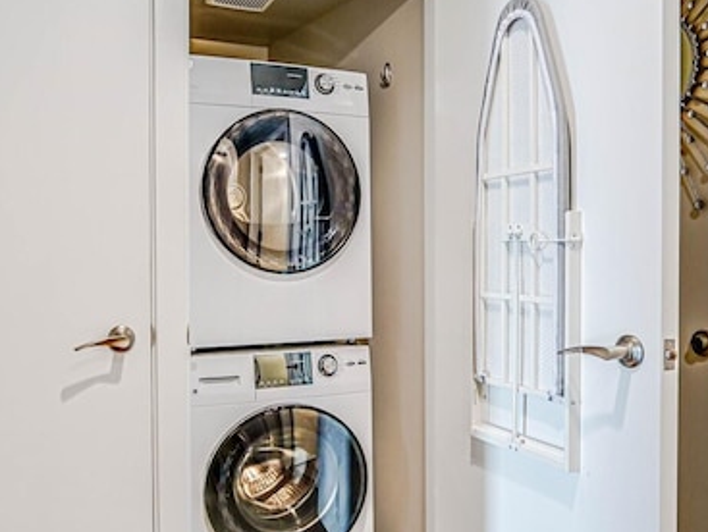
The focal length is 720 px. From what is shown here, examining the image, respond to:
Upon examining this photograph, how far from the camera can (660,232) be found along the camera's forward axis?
1375mm

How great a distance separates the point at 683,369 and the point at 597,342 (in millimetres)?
268

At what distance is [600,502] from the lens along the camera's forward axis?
1.49m

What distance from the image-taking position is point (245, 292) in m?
2.14

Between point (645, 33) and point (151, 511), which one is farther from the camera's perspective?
point (151, 511)

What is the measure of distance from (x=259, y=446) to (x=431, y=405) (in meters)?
0.53

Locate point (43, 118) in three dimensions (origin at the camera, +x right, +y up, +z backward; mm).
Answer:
(-716, 339, -1622)

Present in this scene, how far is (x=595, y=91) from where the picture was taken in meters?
1.52

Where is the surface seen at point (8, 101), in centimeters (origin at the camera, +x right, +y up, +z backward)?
(-78, 37, -159)

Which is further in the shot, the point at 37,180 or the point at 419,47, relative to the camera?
the point at 419,47

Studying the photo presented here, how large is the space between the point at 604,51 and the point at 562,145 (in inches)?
7.9

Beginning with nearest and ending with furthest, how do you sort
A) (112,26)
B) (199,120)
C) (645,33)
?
(645,33)
(112,26)
(199,120)

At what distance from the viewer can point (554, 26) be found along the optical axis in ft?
5.34

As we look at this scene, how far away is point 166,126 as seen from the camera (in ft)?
5.70

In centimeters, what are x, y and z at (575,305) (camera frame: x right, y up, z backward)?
(46, -8, -154)

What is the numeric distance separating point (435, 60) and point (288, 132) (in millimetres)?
480

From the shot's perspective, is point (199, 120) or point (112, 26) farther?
point (199, 120)

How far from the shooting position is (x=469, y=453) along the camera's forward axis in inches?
75.8

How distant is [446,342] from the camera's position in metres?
2.02

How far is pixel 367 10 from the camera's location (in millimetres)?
2698

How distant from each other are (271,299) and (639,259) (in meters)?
1.10

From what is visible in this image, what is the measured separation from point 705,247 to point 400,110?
1178mm

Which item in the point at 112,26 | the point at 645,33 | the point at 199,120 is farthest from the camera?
the point at 199,120
